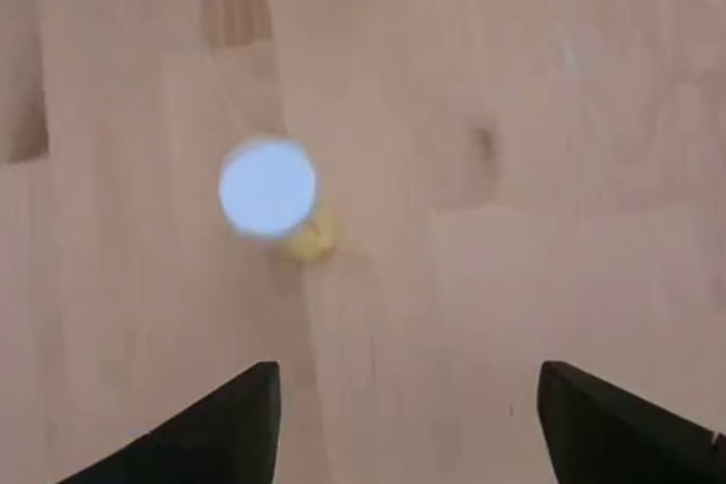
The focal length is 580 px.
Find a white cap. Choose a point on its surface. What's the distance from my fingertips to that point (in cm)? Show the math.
Where the fingertips would meet: at (409, 382), depth ≈ 10.9 cm
White cap: at (270, 194), depth ≈ 15.0 cm
Ahead = object depth - fingertip depth = 15.0 - 10.9 = 4.1 cm
Right of the fingertips ≈ -3.2 cm
Down from the fingertips ≈ -4.2 cm
Straight-line distance = √(ahead² + right² + down²) = √(4.1² + (-3.2)² + (-4.2)²) = 6.7 cm
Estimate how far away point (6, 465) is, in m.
0.212
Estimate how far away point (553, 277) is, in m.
0.201
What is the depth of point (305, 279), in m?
0.209
